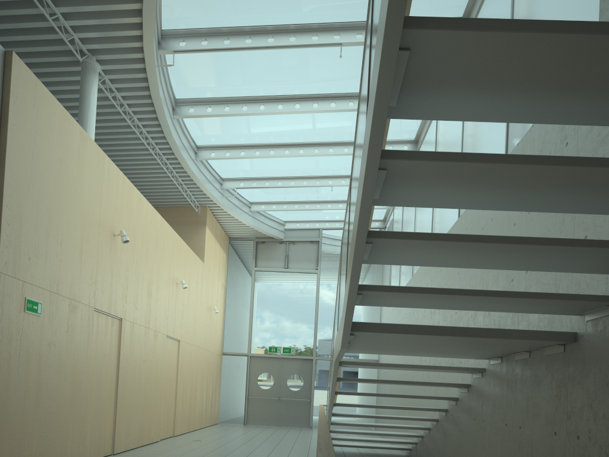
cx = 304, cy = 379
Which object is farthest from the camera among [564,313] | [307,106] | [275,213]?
[275,213]

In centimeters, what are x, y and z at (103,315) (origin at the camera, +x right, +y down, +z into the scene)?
(-277, -89, 698)

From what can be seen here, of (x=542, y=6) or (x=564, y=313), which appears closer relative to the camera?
(x=564, y=313)

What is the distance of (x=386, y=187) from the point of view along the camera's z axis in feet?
7.26

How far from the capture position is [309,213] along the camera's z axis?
47.9 feet

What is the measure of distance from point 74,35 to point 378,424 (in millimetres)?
6478

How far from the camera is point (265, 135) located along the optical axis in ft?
32.3

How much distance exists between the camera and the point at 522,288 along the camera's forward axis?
4345 millimetres

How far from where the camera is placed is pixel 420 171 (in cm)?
203

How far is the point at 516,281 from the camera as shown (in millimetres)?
4488

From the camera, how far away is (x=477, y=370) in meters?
5.21

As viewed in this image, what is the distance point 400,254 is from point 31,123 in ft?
14.5

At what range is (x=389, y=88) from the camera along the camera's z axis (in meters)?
1.59

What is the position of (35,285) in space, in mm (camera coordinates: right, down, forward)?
(-2795, -977, 5259)

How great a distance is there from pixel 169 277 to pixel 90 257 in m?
3.29

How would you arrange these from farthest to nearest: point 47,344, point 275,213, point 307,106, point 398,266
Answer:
point 275,213 → point 398,266 → point 307,106 → point 47,344

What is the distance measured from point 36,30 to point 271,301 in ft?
31.7

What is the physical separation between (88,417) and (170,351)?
361cm

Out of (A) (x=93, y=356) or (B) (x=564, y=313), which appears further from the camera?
(A) (x=93, y=356)

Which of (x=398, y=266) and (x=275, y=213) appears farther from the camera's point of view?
(x=275, y=213)

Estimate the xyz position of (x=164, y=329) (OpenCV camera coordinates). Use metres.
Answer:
(-2.65, -0.96, 9.58)

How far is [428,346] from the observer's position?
4135 millimetres

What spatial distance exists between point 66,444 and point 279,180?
839cm
